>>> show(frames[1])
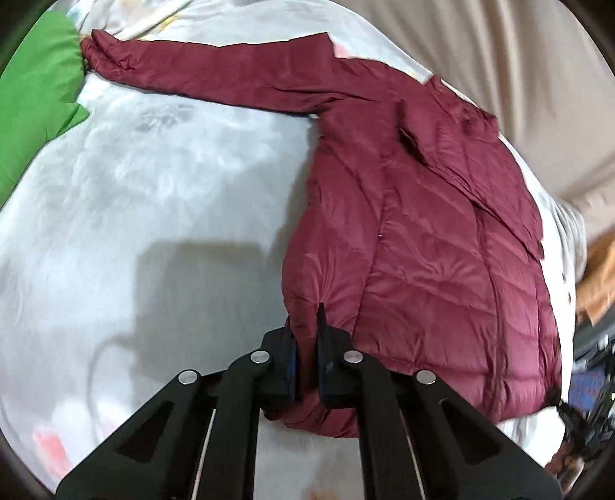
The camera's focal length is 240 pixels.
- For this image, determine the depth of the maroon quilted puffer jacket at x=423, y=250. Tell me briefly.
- That's 19.2 centimeters.
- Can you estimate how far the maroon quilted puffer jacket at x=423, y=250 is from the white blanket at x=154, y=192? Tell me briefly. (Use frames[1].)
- Approximately 24.0 centimeters.
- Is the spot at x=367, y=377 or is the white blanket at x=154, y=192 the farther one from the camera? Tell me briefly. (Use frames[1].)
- Probably the white blanket at x=154, y=192.
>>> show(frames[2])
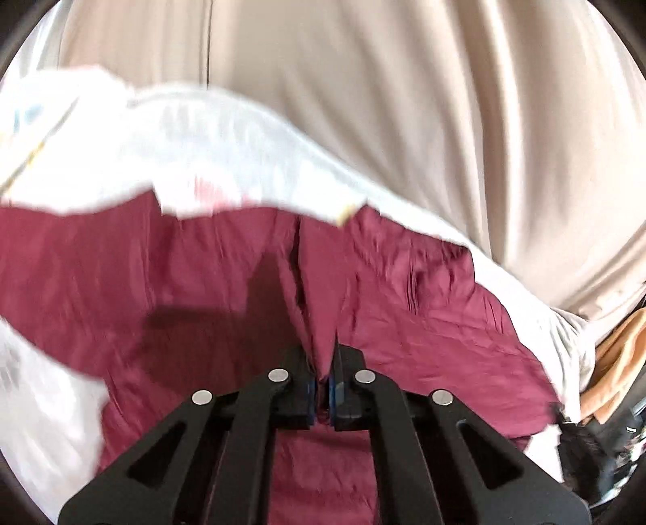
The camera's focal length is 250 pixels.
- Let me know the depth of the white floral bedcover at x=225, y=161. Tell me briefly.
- Around 32.6 centimeters.
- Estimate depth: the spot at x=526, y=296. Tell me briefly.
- I'd say 45.0 centimeters.
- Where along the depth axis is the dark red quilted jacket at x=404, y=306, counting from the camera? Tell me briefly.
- Close to 28.0 centimeters.
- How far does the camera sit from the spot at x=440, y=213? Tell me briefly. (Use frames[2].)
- Its depth is about 40.9 centimeters.
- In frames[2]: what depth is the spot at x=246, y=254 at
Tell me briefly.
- Somewhere near 25.0 centimeters.
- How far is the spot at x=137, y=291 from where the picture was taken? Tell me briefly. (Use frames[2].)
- 17.1 centimeters from the camera.
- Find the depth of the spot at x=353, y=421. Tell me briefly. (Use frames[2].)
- Looks like 6.5 centimeters.
